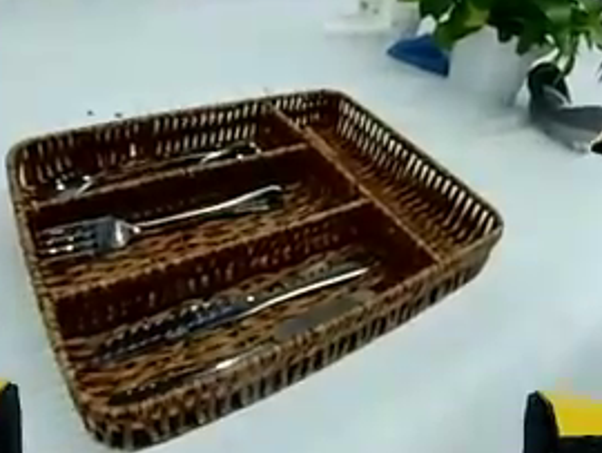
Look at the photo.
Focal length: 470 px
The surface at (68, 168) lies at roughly 37 centimetres from the camera.
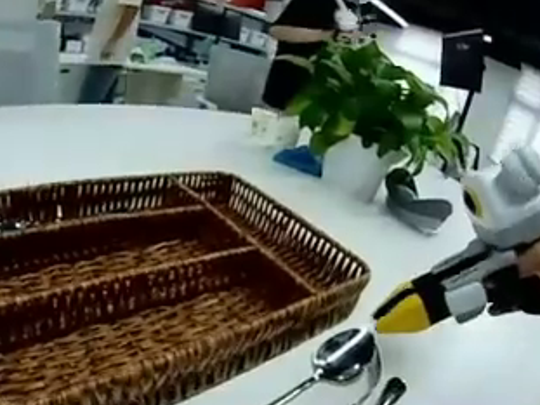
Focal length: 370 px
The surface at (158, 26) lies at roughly 423 centimetres from the camera.
